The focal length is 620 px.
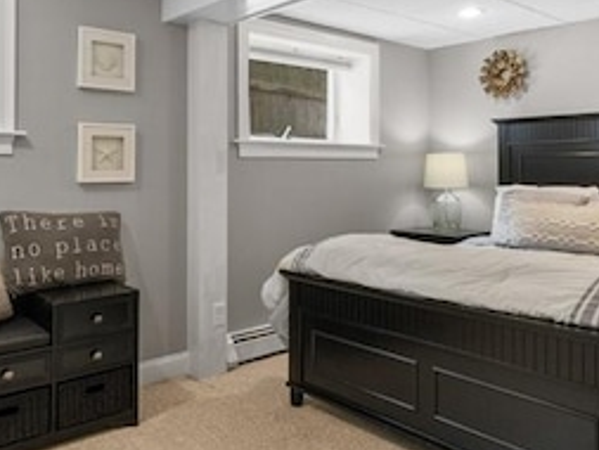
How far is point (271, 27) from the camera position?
13.9 feet

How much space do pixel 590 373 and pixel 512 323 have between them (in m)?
0.30

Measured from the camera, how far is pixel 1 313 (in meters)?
2.76

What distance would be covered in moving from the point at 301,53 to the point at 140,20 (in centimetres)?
152

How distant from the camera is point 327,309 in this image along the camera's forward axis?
125 inches

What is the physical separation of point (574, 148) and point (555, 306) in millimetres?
2428

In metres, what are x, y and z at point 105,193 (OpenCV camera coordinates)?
(-1.10, -0.20, 3.43)

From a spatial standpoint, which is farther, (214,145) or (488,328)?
(214,145)

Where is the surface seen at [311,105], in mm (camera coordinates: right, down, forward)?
(81, -971, 4847)

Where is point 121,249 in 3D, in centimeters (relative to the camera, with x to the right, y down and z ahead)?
(-100, 12, 344)

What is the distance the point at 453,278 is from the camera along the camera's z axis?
2636 mm

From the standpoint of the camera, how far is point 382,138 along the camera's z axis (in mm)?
5090

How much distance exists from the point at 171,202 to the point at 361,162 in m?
1.81

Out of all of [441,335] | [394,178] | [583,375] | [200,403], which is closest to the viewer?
[583,375]

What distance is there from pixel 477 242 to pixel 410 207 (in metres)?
1.53

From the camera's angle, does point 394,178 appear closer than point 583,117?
No

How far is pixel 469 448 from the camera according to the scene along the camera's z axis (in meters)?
2.60

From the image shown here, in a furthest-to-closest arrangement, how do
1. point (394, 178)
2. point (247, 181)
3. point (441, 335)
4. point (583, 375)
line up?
point (394, 178) → point (247, 181) → point (441, 335) → point (583, 375)

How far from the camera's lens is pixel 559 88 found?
4.57m

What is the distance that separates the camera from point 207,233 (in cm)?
374

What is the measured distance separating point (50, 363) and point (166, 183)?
130 cm

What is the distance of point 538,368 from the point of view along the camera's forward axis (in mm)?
2336

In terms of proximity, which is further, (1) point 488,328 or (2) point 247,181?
(2) point 247,181
